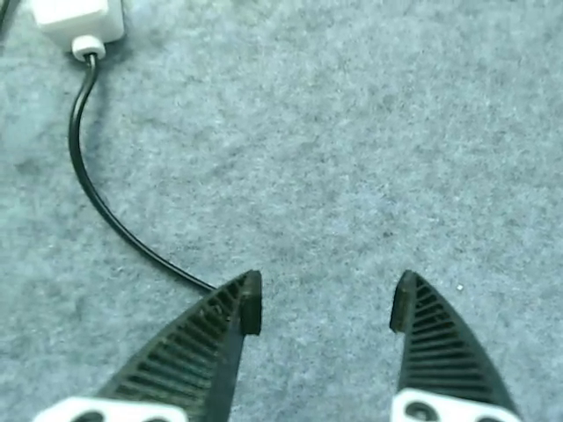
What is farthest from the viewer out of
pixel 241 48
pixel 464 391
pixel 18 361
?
pixel 241 48

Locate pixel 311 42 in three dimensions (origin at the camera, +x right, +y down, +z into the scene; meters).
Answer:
(0.009, -0.072, 0.169)

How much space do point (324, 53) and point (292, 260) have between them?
0.088 metres

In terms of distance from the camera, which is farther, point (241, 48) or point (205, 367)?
point (241, 48)

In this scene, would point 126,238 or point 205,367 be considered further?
point 126,238

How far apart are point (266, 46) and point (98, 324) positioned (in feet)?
0.421

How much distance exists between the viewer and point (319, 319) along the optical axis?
0.148 metres

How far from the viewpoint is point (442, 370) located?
8.3cm

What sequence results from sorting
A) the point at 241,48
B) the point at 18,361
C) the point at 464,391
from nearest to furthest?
the point at 464,391 < the point at 18,361 < the point at 241,48

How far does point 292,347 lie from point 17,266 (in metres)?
0.106

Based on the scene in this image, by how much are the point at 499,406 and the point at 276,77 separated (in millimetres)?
137

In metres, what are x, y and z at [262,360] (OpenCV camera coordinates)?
(-0.010, 0.054, 0.145)

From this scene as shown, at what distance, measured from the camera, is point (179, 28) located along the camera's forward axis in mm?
168

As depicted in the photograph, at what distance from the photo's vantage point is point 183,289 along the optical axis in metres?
0.148

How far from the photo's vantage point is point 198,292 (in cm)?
14.8

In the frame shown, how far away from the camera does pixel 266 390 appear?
14.3 cm

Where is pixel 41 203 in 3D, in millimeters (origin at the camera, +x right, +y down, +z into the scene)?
(-95, -3, 152)

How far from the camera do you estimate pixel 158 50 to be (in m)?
0.165

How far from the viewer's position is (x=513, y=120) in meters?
0.166

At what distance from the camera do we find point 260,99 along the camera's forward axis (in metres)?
0.163

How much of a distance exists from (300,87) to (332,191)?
0.046m

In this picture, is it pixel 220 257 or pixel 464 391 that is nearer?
pixel 464 391

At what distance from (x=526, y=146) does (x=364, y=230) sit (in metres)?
0.077
